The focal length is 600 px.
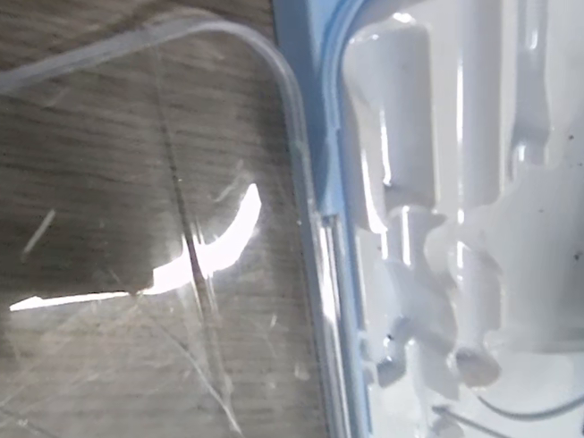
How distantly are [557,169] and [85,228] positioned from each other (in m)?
0.091

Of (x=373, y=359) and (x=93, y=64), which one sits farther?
(x=373, y=359)

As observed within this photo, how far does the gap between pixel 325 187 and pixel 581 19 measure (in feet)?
0.168

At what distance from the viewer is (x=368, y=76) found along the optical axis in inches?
4.24

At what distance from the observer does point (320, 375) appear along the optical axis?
0.516 feet

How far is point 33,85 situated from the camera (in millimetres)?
96

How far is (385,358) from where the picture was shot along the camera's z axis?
0.133m

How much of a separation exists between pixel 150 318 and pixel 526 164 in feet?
0.252

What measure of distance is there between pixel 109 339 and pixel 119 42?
57mm

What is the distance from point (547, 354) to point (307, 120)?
0.082m

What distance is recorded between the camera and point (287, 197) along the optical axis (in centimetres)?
13.5

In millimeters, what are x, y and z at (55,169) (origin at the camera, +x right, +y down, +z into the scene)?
(-43, -9, 103)

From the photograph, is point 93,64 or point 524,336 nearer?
point 93,64

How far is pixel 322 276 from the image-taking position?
0.397 feet

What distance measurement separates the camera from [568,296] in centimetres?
15.0

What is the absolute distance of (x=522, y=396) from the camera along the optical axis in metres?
0.159

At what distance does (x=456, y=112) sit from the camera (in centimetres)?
11.2

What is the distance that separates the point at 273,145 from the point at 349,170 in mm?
22

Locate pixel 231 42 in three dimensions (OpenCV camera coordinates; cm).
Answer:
(-1.2, -3.2, 11.5)

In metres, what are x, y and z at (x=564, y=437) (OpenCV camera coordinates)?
(0.064, 0.051, 0.175)
